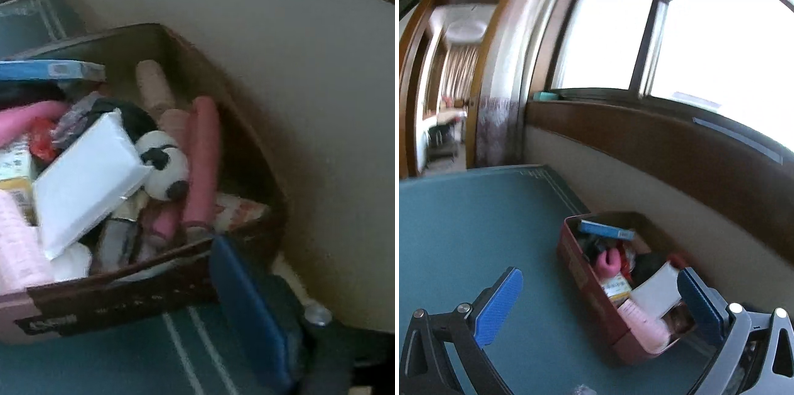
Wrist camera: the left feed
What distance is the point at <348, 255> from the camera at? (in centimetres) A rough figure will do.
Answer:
22 centimetres.
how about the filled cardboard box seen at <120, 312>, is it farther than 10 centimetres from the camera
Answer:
Yes.
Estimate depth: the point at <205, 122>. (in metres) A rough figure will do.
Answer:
0.23 metres.
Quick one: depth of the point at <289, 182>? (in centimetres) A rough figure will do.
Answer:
25 centimetres.
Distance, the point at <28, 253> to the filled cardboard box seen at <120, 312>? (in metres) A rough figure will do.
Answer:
0.06 metres.
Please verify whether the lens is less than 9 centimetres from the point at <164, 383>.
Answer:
No.
